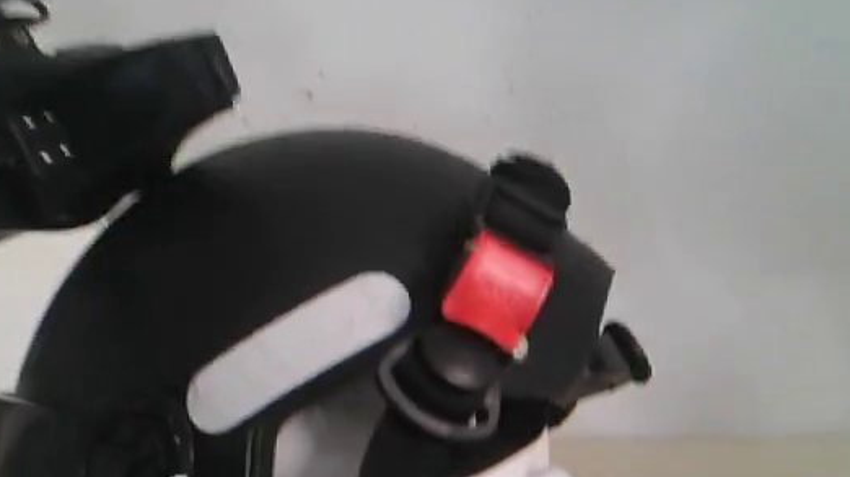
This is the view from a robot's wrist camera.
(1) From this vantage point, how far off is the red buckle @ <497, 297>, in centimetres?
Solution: 19.9 cm.
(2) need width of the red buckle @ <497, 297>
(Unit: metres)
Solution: 0.022 m.
